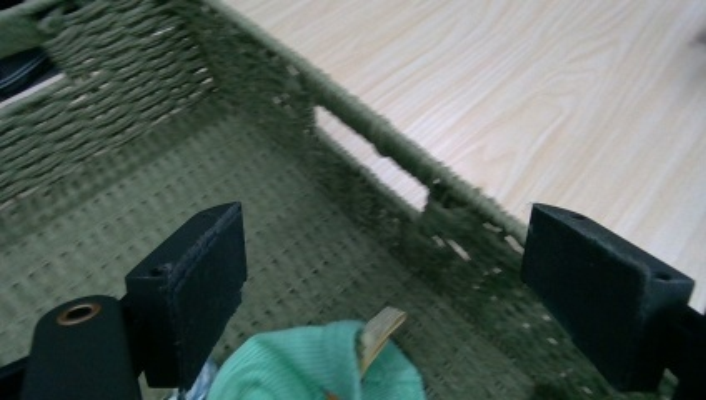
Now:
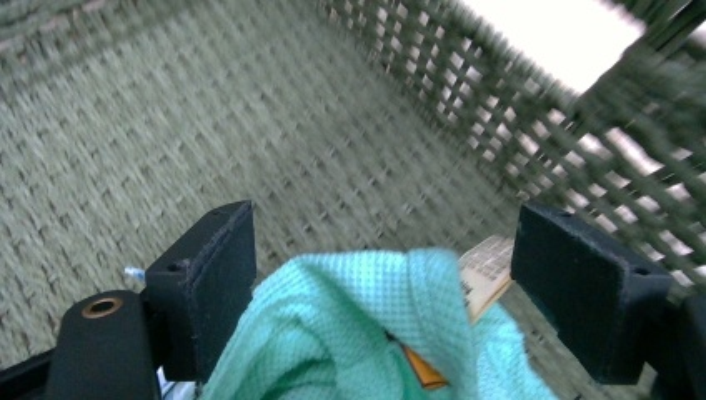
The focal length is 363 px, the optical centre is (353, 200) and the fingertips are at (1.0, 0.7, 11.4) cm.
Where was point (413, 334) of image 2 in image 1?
[328, 381]
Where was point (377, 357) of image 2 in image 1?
out of view
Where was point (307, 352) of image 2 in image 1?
out of view
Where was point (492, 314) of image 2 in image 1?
[398, 363]
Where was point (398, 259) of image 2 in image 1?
[318, 331]
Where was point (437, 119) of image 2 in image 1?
[357, 219]
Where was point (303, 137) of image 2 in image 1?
[262, 241]
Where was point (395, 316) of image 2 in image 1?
[317, 371]
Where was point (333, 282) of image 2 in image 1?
[279, 351]
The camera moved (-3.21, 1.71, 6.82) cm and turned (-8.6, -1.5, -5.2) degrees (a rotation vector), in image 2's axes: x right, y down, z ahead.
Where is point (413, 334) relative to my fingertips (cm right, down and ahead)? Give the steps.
Match in image 1: (328, 381)
Lens distortion: small
Corrected for the turn = (328, 381) rotated by (8.6, 1.5, 5.2) degrees = (326, 315)
Disparity in x = 326 - 413 = -87 px
Pixels from centre = 326 - 353 = -27 px
Depth = (focal length * move right - pixels from centre * move ahead) / disparity = (363 * (-3.21) - (-27) * 6.82) / (-87) = (-1165.23 - (-184.14)) / (-87) = -981.09 / (-87) = 11.3 cm
Right of the camera = (x - centre x) * depth / focal length = (413 - 353) * 11.3 / 363 = 1.9 cm
Down from the camera = (y - centre y) * depth / focal length = (334 - 200) * 11.3 / 363 = 4.2 cm
Offset = (right, down, depth) - fingertips = (1.9, 4.2, 11.3) - (1.0, 0.7, 11.4) = (0.9, 3.5, -0.1) cm
Between the fingers? no
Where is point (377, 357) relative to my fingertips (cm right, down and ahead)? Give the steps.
Match in image 1: out of view, so can't triangulate
Depth ~ 13.2 cm
Right of the camera = (x - centre x) * depth / focal length = (377 - 353) * 13.2 / 363 = 0.9 cm
Down from the camera = (y - centre y) * depth / focal length = (357 - 200) * 13.2 / 363 = 5.7 cm
Offset = (right, down, depth) - fingertips = (0.9, 5.7, 13.2) - (1.0, 0.7, 11.4) = (-0.1, 5.0, 1.8) cm
Between the fingers? no
